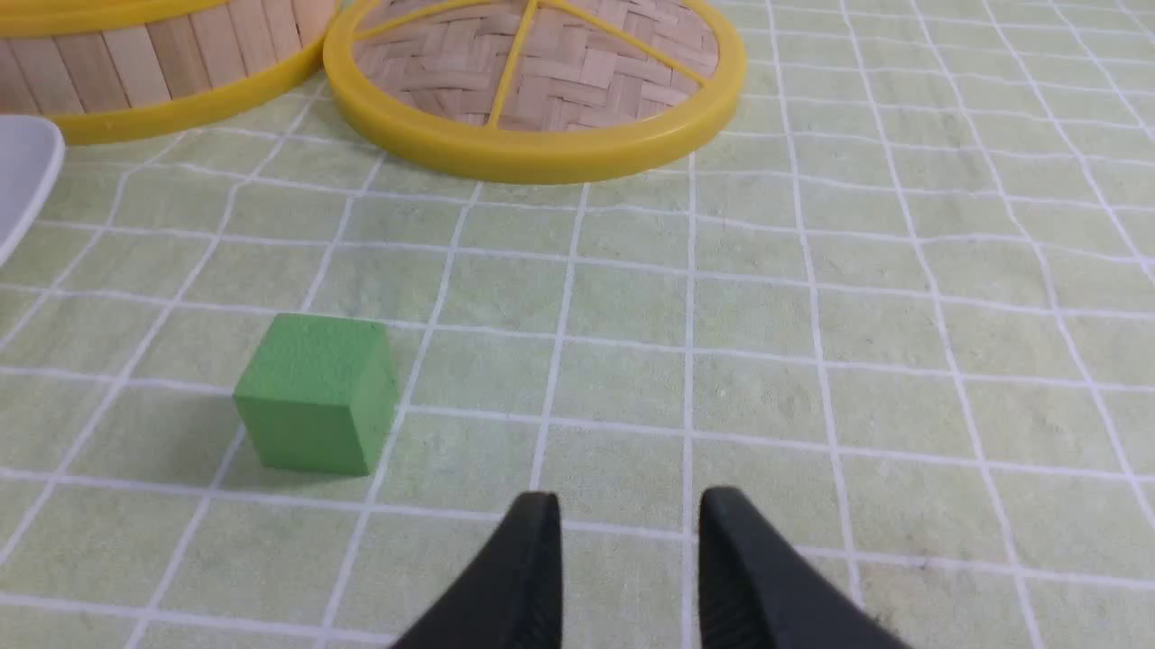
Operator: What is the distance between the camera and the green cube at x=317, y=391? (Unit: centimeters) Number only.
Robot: 23.2
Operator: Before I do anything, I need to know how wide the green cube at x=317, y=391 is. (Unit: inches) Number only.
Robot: 2.1
